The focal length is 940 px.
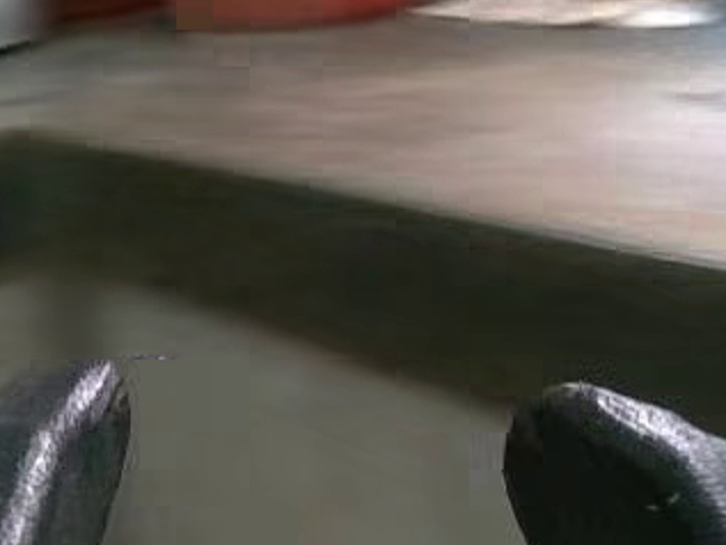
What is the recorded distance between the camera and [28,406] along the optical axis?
79mm

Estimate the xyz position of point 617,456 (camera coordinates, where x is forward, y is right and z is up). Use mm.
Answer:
(82, 22, -16)

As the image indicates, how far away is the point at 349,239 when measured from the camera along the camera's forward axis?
382 millimetres

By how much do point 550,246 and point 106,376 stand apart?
0.249 meters

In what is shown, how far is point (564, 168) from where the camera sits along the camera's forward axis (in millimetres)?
389

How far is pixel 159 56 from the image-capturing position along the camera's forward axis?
0.703 meters

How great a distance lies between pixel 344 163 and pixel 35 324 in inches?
10.02

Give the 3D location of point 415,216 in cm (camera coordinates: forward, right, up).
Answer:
(35.8, 1.9, 2.1)

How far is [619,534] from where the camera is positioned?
0.264ft

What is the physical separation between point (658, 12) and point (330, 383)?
17.39 inches

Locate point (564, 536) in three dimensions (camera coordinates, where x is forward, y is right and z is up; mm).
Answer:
(92, 19, -26)

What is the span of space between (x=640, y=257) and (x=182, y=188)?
21.9 centimetres

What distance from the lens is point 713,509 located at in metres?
0.071

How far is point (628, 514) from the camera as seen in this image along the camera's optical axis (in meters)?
0.079

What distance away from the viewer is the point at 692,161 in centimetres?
39.3

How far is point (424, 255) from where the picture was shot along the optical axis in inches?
14.19
